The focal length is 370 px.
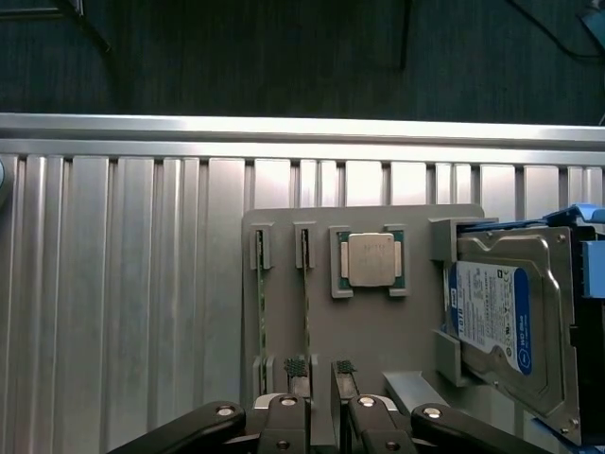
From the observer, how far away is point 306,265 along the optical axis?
0.297 metres

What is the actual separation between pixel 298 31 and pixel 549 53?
87.0cm

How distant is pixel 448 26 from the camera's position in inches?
49.48

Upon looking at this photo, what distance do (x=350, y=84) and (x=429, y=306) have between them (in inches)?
41.92

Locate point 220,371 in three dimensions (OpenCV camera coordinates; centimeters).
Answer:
(-6.9, 11.9, 31.6)

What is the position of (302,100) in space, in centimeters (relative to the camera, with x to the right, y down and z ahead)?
(0.4, -42.8, 121.7)

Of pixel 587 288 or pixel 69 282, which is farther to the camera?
pixel 69 282

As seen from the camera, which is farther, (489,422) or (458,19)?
(458,19)

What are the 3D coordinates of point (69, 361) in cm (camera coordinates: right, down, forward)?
(-19.9, 11.1, 31.5)

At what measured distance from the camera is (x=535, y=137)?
0.330m

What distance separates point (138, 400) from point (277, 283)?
0.510ft

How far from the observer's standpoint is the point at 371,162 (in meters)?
0.329

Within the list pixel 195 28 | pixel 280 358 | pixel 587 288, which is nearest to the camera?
pixel 587 288

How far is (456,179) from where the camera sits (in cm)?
33.0

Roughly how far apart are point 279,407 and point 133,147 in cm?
28.8

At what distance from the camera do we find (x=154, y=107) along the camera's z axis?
1.193 meters

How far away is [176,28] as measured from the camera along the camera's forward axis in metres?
1.218

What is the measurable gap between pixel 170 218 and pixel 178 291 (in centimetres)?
6.4

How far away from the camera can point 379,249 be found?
0.303m

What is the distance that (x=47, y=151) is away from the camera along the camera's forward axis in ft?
1.059

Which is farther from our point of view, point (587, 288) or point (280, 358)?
point (280, 358)

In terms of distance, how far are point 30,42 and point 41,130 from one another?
1204 mm

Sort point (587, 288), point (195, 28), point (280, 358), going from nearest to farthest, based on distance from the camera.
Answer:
point (587, 288), point (280, 358), point (195, 28)
